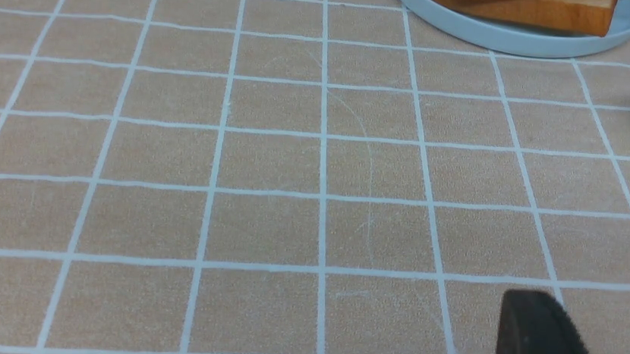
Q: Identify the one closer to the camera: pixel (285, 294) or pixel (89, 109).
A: pixel (285, 294)
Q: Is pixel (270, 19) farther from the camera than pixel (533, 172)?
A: yep
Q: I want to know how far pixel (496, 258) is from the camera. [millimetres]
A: 290
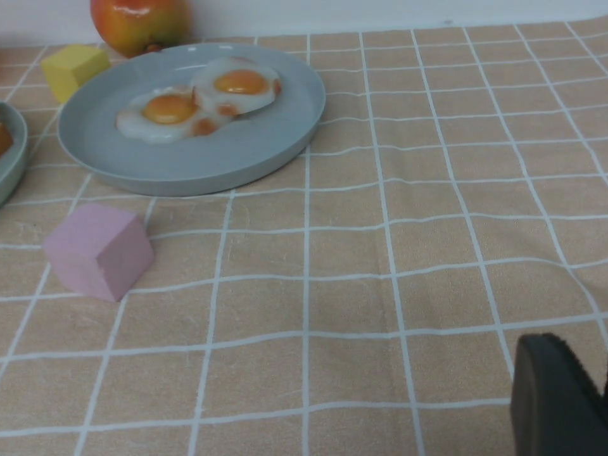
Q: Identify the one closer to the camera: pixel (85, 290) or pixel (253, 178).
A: pixel (85, 290)
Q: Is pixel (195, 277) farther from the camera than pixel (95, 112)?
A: nope
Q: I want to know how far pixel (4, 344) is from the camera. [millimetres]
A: 299
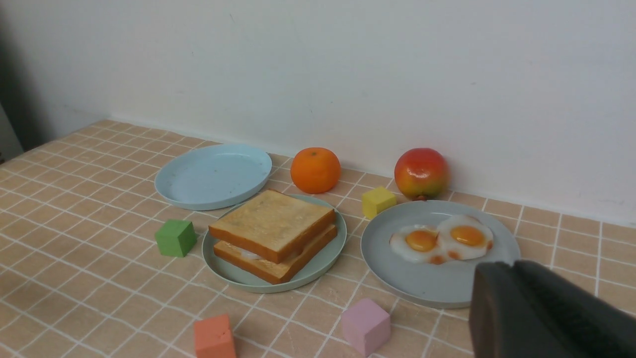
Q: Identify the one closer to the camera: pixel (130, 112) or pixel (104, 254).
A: pixel (104, 254)
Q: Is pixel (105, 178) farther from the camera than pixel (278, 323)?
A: yep
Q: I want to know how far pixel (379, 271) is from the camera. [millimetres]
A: 539
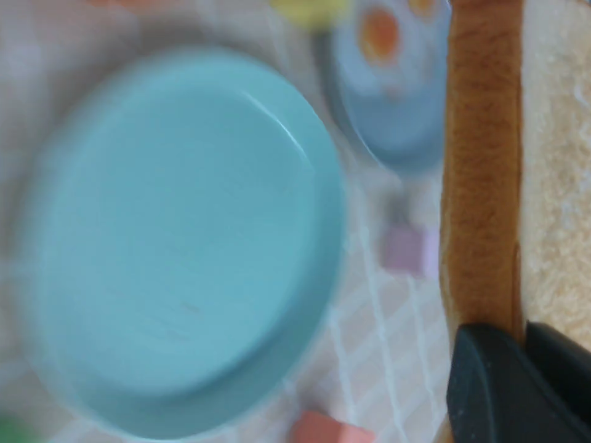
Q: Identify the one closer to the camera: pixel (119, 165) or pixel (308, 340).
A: pixel (119, 165)
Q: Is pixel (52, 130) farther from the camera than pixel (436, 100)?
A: nope
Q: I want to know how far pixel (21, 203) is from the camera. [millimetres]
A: 218
